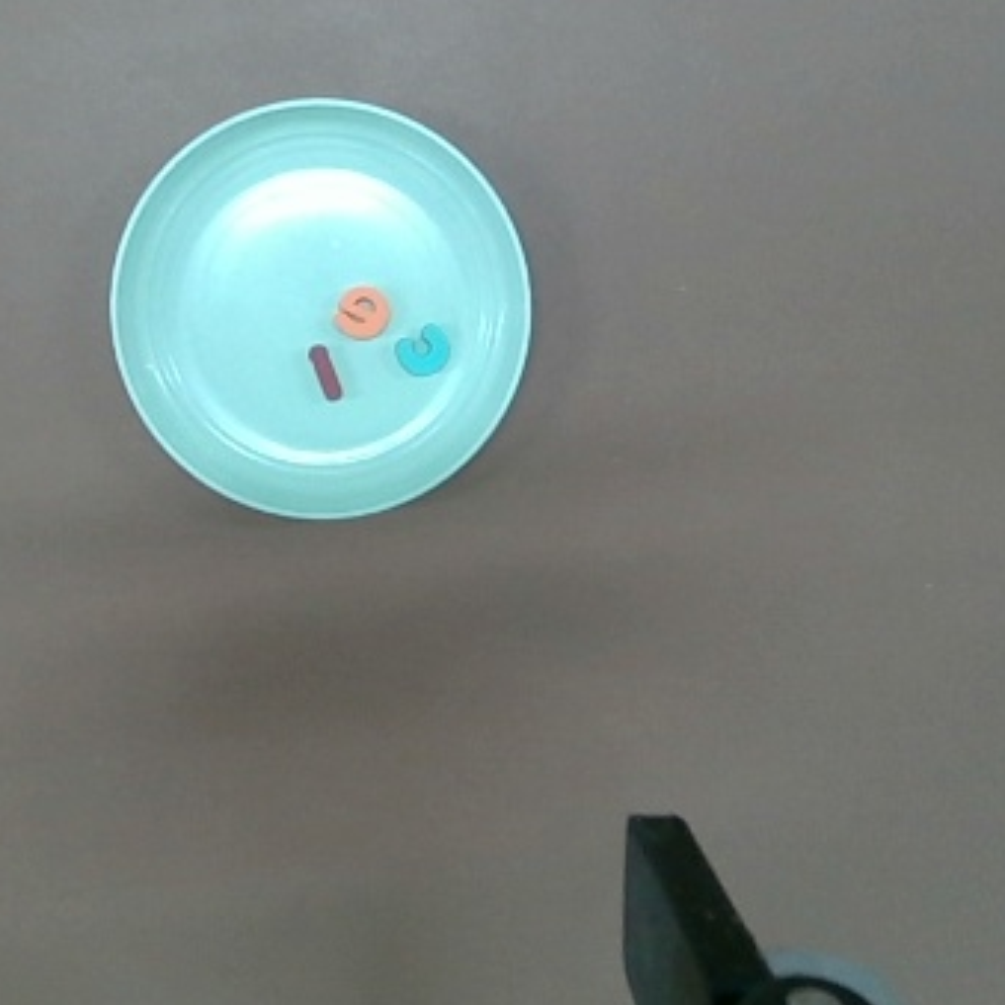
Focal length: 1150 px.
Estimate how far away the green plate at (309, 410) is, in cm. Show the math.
Actual size ≈ 19.7 cm
Opposite edges: (320, 99), (320, 517)
Size in the image = 517 - 99 = 418 px
Distance = focal length × actual size / size in the image = 1150 × 19.7 / 418 = 54.2 cm
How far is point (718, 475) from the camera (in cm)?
57.9
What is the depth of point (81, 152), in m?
0.550
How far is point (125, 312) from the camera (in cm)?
54.1
